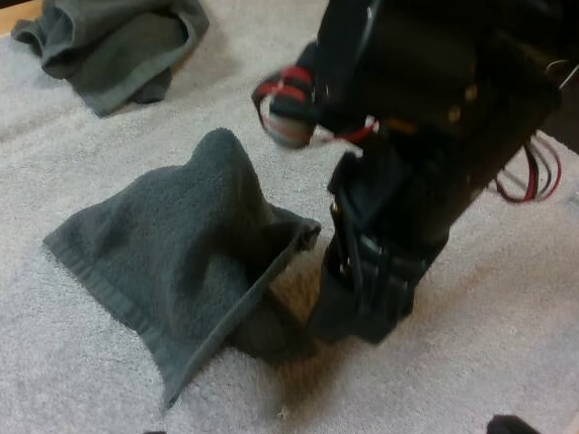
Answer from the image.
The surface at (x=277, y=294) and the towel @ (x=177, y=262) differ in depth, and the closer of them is the towel @ (x=177, y=262).
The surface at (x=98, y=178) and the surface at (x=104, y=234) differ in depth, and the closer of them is the surface at (x=104, y=234).
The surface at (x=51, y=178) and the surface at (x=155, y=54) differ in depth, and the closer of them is the surface at (x=51, y=178).
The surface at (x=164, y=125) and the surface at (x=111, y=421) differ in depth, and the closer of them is the surface at (x=111, y=421).
